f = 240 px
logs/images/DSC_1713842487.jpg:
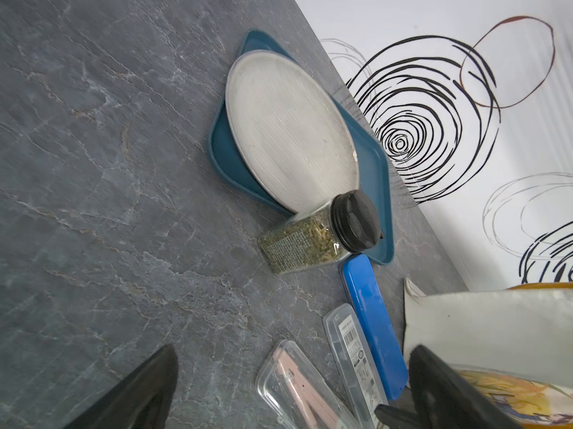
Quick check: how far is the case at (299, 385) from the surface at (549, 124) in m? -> A string stretched from the case at (299, 385) to the surface at (549, 124) would measure 0.543 m.
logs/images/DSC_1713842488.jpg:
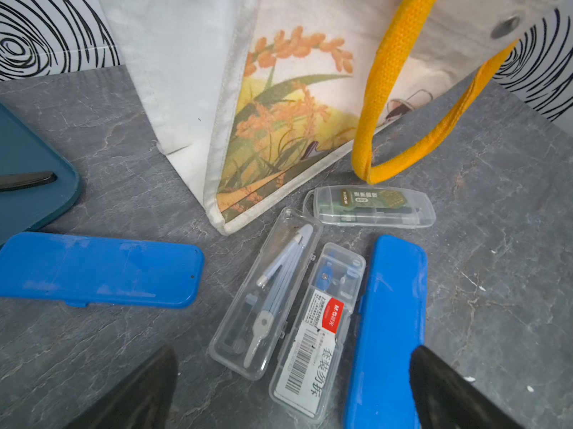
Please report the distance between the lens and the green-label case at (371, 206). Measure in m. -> The green-label case at (371, 206) is at a depth of 0.249 m.
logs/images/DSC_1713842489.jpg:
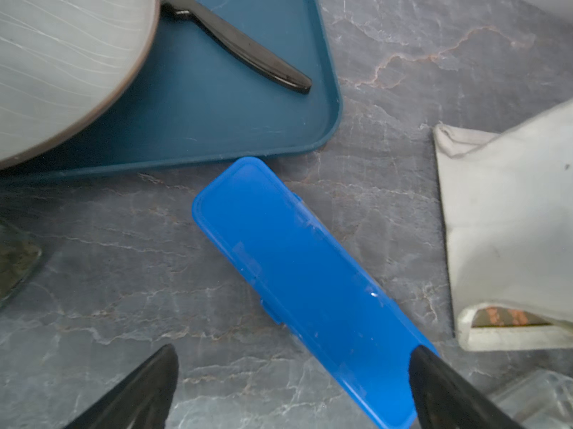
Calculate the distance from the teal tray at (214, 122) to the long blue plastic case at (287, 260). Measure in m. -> Between the teal tray at (214, 122) and the long blue plastic case at (287, 260), the distance is 0.096 m.
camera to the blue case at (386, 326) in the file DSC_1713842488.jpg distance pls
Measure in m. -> The camera is separated from the blue case at (386, 326) in the file DSC_1713842488.jpg by 0.191 m.
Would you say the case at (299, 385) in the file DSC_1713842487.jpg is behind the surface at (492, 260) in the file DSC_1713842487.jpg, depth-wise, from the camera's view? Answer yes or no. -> No.
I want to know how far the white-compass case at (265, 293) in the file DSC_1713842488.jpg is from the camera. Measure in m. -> Relative to the camera, the white-compass case at (265, 293) in the file DSC_1713842488.jpg sits at a depth of 0.204 m.
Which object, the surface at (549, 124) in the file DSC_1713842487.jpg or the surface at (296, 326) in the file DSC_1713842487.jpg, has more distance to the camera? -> Between the surface at (549, 124) in the file DSC_1713842487.jpg and the surface at (296, 326) in the file DSC_1713842487.jpg, the more distant from the lens is the surface at (549, 124) in the file DSC_1713842487.jpg.
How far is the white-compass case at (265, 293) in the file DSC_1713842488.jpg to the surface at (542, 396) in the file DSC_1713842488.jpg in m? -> Taking depth into account, the white-compass case at (265, 293) in the file DSC_1713842488.jpg and the surface at (542, 396) in the file DSC_1713842488.jpg are 0.239 m apart.
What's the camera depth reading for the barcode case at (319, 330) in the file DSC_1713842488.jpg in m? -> The distance between the camera and the barcode case at (319, 330) in the file DSC_1713842488.jpg comes out to 0.187 m.
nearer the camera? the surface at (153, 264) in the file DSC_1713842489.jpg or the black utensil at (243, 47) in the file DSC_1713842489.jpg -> Of the surface at (153, 264) in the file DSC_1713842489.jpg and the black utensil at (243, 47) in the file DSC_1713842489.jpg, nearest the camera position is the surface at (153, 264) in the file DSC_1713842489.jpg.
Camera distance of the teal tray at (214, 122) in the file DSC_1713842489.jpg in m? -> Relative to the camera, the teal tray at (214, 122) in the file DSC_1713842489.jpg sits at a depth of 0.157 m.
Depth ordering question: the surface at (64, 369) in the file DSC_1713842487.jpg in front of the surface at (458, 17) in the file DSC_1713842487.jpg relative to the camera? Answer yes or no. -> Yes.
